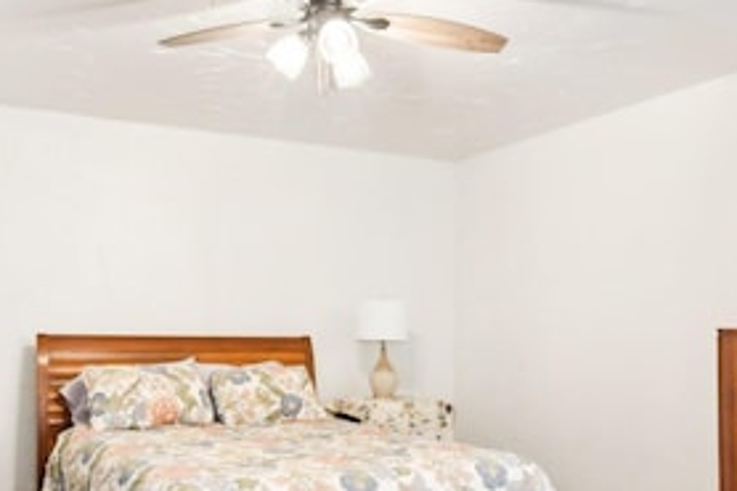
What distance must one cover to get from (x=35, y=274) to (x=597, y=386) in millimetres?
3263

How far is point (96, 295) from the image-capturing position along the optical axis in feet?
15.3

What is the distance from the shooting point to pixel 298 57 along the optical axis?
9.19ft

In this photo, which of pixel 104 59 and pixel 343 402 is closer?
pixel 104 59

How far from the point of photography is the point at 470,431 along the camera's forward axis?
18.4 feet

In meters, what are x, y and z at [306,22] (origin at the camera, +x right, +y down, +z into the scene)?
(-0.22, -0.74, 2.81)

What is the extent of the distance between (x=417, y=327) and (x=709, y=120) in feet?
7.99

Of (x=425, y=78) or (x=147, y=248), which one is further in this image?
(x=147, y=248)

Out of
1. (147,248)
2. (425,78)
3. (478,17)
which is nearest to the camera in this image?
(478,17)

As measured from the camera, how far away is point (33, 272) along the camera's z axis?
14.8ft

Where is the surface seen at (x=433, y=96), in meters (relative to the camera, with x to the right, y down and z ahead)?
(0.34, -0.77, 4.38)

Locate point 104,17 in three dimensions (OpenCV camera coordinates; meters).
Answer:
(-1.06, -0.90, 3.29)

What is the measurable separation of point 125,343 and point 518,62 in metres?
2.63

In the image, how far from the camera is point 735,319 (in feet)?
12.7

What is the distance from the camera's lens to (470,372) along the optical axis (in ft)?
18.6

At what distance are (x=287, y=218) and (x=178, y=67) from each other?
163 cm

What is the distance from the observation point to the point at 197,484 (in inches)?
97.8

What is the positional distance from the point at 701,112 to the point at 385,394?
8.04 feet

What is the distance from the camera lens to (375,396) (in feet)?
17.0

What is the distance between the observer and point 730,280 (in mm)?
3929

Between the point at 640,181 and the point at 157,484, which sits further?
the point at 640,181

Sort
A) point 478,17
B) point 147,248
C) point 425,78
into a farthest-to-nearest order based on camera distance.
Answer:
point 147,248, point 425,78, point 478,17

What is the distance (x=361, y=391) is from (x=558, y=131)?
2.12m
